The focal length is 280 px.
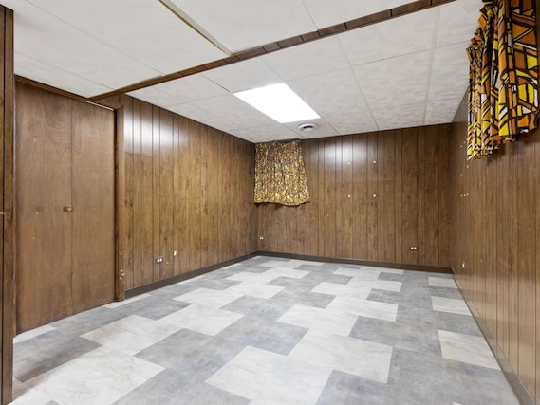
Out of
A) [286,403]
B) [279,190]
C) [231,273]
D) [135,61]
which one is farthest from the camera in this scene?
[279,190]

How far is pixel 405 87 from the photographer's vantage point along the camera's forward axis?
340 cm

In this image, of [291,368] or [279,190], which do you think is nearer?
[291,368]

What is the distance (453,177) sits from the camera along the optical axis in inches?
187

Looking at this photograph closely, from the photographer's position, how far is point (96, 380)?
2037mm

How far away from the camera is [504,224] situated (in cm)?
209

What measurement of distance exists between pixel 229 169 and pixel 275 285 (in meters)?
2.73

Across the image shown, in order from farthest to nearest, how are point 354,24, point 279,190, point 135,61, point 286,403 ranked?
1. point 279,190
2. point 135,61
3. point 354,24
4. point 286,403

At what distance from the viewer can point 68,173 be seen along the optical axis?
327 cm

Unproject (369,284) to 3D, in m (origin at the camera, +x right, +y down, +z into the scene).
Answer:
(1.59, 1.31, 4.47)

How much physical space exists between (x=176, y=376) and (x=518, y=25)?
3149mm

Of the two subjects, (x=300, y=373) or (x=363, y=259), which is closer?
(x=300, y=373)

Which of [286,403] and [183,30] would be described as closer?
[286,403]

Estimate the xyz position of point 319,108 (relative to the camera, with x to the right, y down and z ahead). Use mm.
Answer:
(734, -1393, 4155)

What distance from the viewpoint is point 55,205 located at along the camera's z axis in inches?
123

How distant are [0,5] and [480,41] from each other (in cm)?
344

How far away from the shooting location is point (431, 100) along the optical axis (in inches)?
152

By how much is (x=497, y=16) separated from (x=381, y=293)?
3.35 m

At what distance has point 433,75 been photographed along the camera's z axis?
306cm

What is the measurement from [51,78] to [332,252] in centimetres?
541

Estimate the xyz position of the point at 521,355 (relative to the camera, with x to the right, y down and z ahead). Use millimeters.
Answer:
(1604, 975, 1782)

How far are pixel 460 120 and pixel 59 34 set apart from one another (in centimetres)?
470

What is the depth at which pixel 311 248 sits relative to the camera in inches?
250
